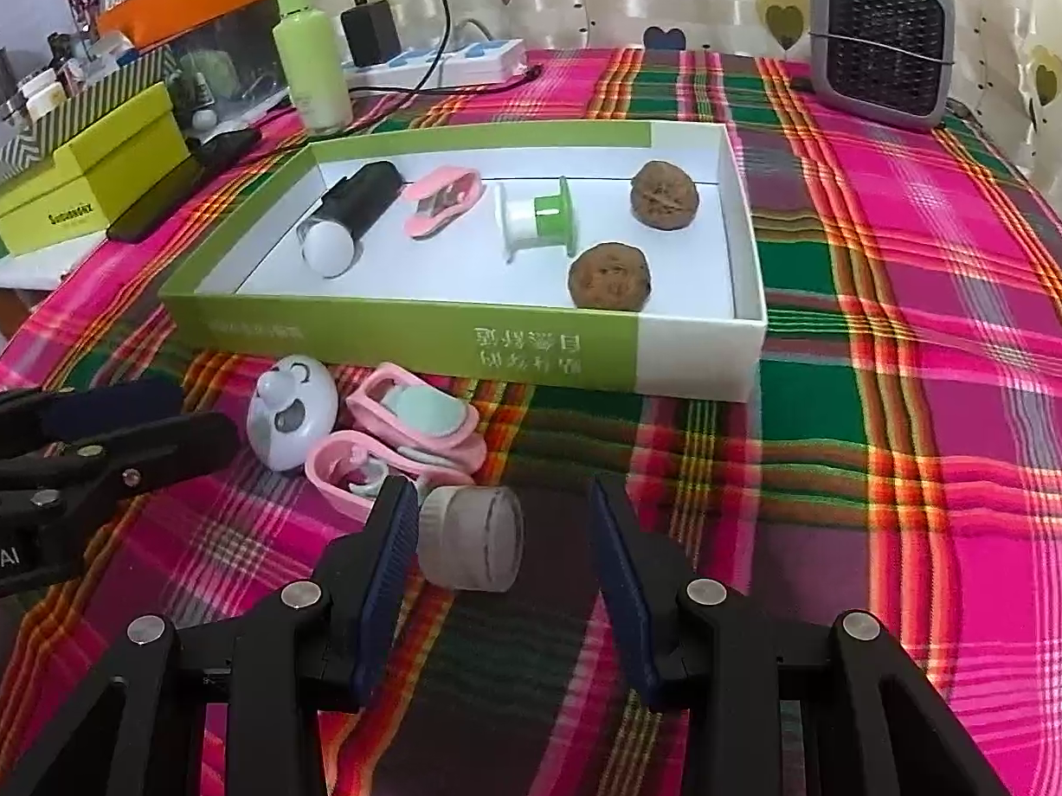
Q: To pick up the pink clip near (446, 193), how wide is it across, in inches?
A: Maybe 1.0 inches.
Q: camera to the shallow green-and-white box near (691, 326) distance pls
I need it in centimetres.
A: It's about 14.3 centimetres away.
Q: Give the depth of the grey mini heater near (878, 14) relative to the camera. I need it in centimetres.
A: Maybe 24.5 centimetres.
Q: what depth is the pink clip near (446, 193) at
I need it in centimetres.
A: It's 25.6 centimetres away.
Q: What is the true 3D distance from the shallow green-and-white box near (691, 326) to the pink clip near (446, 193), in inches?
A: I'd say 6.2 inches.
